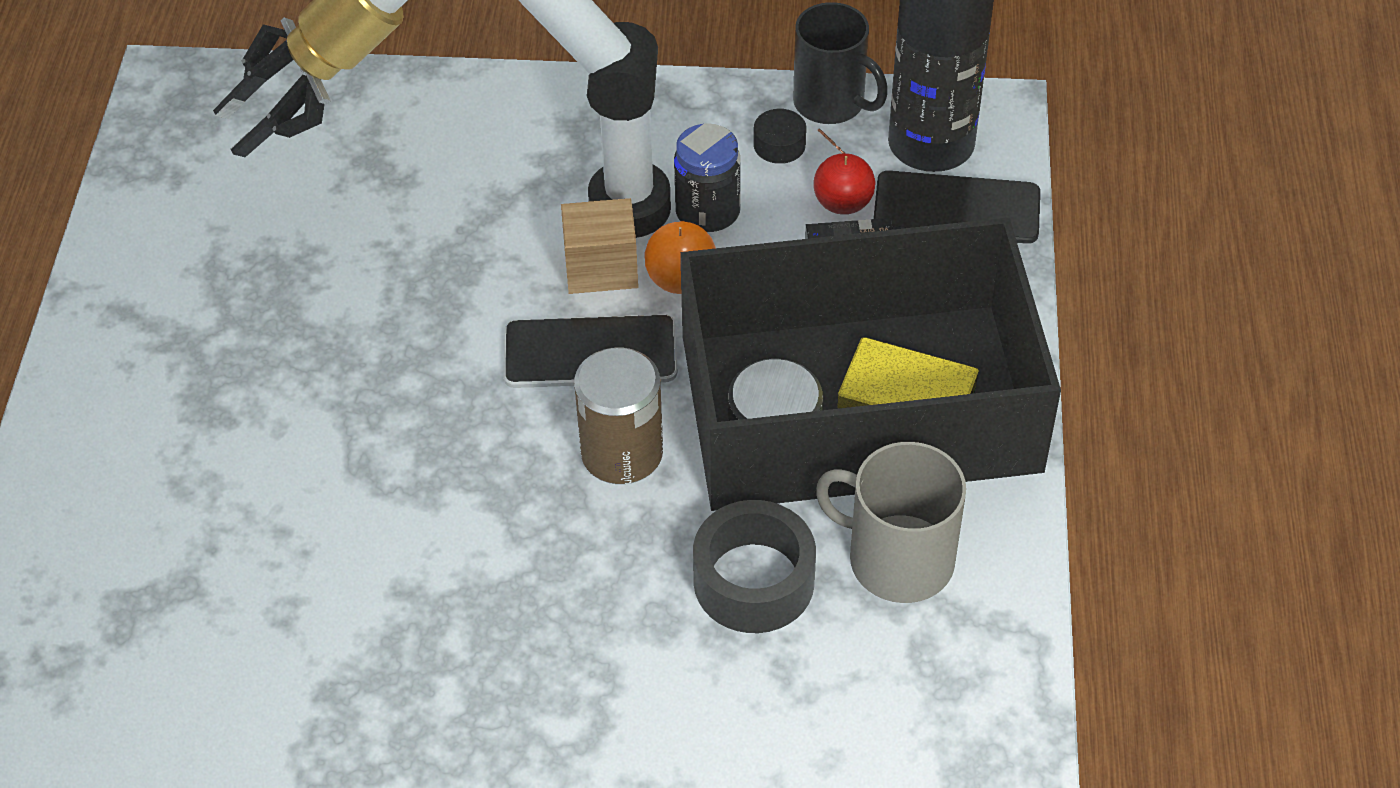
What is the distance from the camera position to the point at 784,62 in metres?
3.12

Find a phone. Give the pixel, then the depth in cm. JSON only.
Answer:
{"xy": [957, 201], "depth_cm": 208.8}

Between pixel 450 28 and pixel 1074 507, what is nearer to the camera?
pixel 1074 507

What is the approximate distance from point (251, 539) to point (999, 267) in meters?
0.72

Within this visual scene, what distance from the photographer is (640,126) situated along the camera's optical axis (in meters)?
1.98

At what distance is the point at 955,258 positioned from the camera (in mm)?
1949

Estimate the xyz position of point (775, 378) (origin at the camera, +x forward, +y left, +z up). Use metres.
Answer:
(1.918, -0.068, 0.014)

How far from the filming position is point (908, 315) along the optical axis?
200.5cm

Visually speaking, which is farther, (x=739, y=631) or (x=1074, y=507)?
(x=1074, y=507)

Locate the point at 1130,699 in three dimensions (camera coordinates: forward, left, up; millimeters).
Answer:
(2466, -499, -354)

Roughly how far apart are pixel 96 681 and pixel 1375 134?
2.01 metres

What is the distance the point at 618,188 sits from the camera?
2041 mm

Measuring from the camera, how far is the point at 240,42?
3161 millimetres

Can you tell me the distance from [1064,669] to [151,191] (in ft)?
3.33

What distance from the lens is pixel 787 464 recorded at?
1.83 m

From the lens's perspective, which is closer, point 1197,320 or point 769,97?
point 769,97

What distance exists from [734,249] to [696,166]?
136 mm

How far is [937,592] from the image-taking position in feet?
5.97
